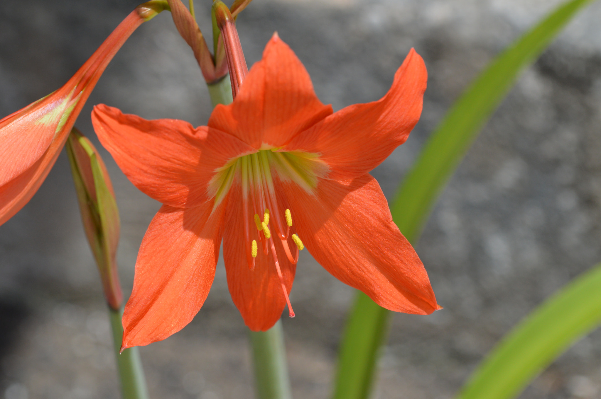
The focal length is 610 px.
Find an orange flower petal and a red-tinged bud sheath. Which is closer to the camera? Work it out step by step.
Orange flower petal: pixel (165, 153), depth: about 17.4 cm
Red-tinged bud sheath: pixel (96, 210), depth: about 21.4 cm
Compare the depths: 17.4 < 21.4
Answer: orange flower petal
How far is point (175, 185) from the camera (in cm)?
18.4
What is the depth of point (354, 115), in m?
0.17
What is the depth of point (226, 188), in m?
0.21
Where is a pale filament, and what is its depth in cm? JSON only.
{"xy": [265, 215], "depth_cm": 20.6}
